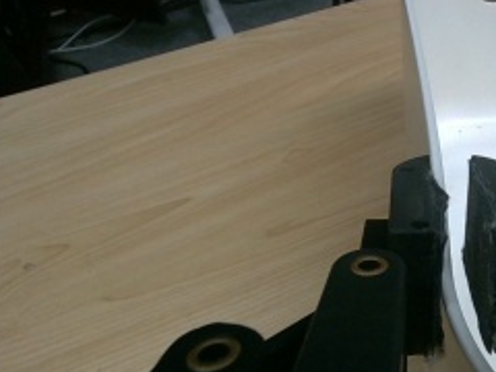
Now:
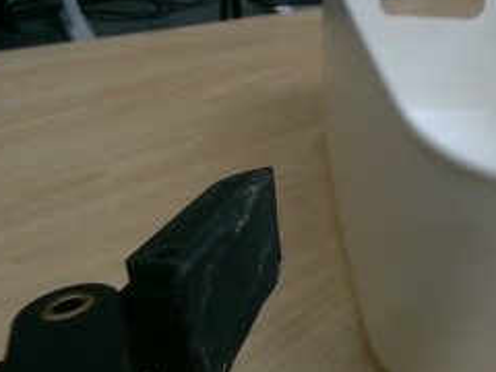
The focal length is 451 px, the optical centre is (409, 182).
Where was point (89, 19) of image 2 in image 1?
[223, 4]
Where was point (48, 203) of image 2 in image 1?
[138, 233]
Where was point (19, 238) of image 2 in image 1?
[111, 272]
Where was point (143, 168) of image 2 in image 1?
[226, 192]
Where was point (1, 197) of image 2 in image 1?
[101, 226]
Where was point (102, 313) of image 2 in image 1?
on the gripper
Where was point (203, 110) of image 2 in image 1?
[288, 120]
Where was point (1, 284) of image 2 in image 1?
[92, 323]
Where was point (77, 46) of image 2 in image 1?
[179, 54]
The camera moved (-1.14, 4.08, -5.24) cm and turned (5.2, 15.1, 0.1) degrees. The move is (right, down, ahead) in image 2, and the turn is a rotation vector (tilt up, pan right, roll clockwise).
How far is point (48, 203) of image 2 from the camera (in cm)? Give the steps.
Same point in image 1: (138, 233)
Lens distortion: small
With the camera's turn undone = (138, 233) rotated by (-5.2, -15.1, -0.1) degrees = (-67, 293)
Disparity in x = -67 − 48 = -115 px
Pixels from centre = -67 − 409 = -476 px
Depth = (focal length × move right − pixels from centre × move ahead) ÷ disparity = (451 × (-1.14) − (-476) × (-5.24)) ÷ (-115) = (-514.14 − 2494.24) ÷ (-115) = -3008.38 ÷ (-115) = 26.2 cm
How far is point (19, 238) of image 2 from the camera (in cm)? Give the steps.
Same point in image 1: (111, 272)
Lens distortion: small
With the camera's turn undone = (111, 272) rotated by (-5.2, -15.1, -0.1) degrees = (-114, 347)
Disparity in x = -114 − 19 = -133 px
Pixels from centre = -114 − 409 = -523 px
Depth = (focal length × move right − pixels from centre × move ahead) ÷ disparity = (451 × (-1.14) − (-523) × (-5.24)) ÷ (-133) = (-514.14 − 2740.52) ÷ (-133) = -3254.66 ÷ (-133) = 24.5 cm
